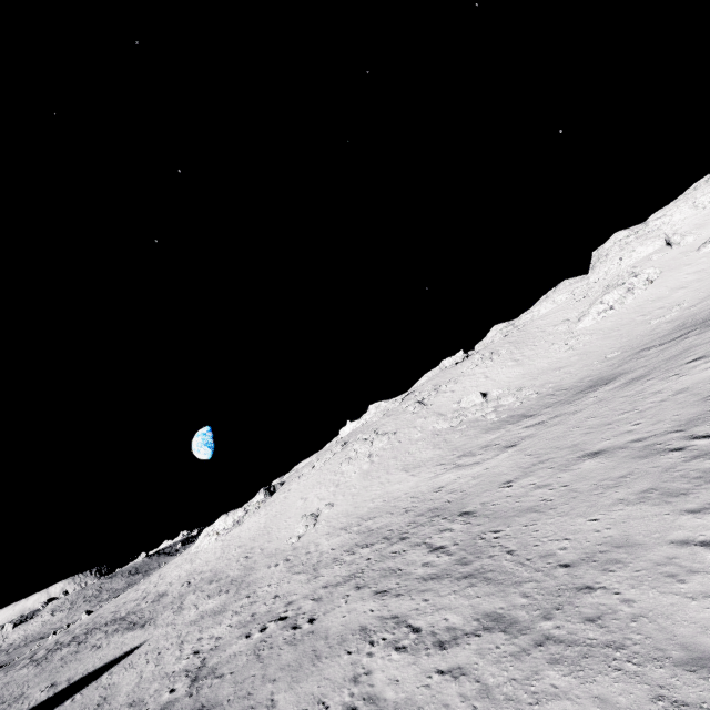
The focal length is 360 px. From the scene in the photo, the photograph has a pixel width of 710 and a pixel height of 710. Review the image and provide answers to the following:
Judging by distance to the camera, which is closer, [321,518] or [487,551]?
[487,551]

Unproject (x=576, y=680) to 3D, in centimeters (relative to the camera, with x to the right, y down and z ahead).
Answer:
(462, 679, 741)

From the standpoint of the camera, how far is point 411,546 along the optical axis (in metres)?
17.7

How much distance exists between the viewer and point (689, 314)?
32.2 meters

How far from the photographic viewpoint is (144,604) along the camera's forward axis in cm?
3738

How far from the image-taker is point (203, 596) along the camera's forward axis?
30.9 metres

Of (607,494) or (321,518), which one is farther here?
(321,518)

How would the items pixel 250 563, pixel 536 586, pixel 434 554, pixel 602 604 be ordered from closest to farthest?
pixel 602 604
pixel 536 586
pixel 434 554
pixel 250 563

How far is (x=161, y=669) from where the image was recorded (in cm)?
2070

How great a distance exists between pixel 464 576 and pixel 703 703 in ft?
24.1

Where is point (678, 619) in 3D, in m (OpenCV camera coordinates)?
(6.91, 5.65, 7.59)

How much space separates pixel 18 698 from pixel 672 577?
138 feet

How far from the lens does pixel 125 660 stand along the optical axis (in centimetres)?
2495

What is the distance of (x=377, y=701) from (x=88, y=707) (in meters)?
22.4

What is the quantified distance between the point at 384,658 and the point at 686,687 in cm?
749

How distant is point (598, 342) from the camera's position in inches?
1515

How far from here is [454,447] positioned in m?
32.0

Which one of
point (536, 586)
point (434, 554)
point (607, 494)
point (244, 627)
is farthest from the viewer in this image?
point (244, 627)

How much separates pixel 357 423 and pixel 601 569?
5502cm

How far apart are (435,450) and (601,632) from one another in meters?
25.6

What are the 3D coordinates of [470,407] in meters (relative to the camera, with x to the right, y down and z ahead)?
(12.54, 5.70, 38.41)

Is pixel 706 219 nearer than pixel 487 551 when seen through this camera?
No

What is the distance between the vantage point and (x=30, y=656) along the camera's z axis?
4203cm
